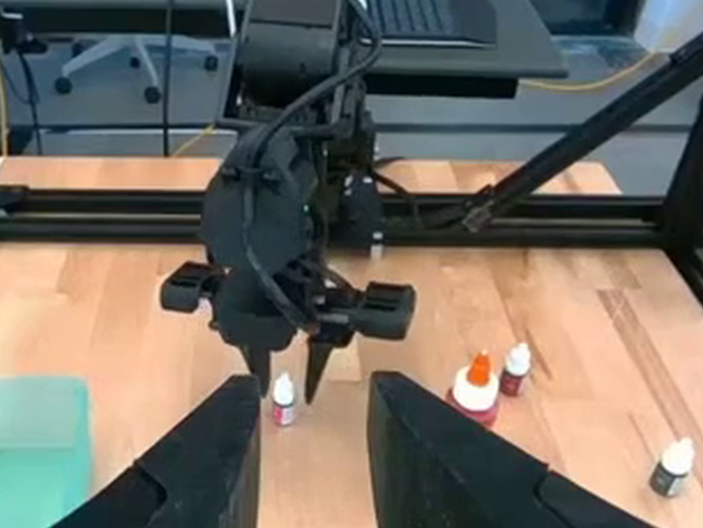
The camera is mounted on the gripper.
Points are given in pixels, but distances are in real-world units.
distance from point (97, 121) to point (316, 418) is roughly 2411 mm
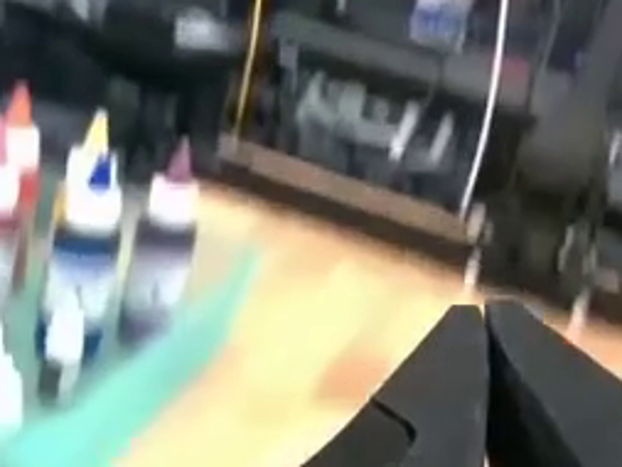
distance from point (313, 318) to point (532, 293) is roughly 248 mm
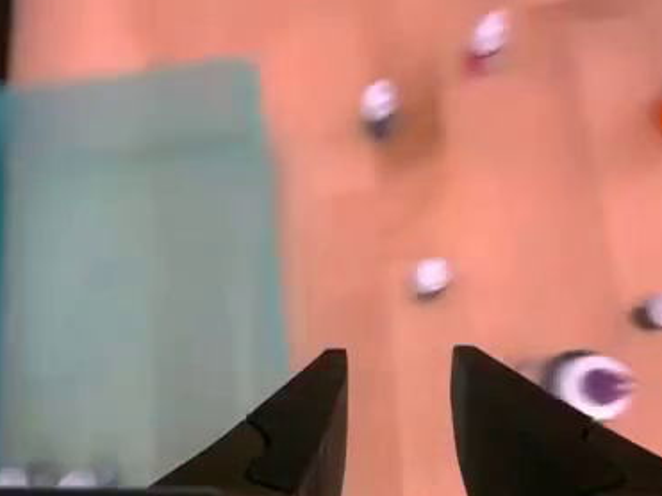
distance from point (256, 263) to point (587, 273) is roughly 202 mm
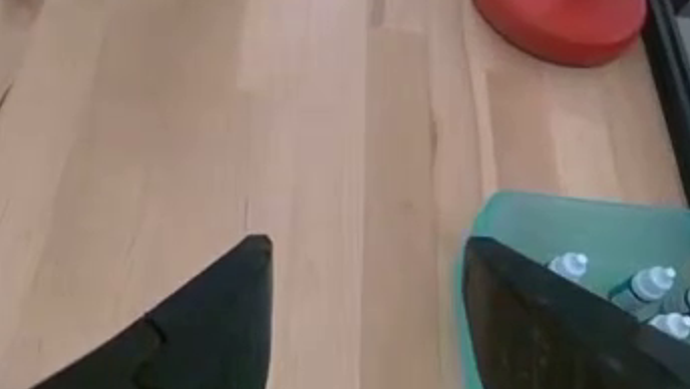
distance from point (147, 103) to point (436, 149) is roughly 201 mm
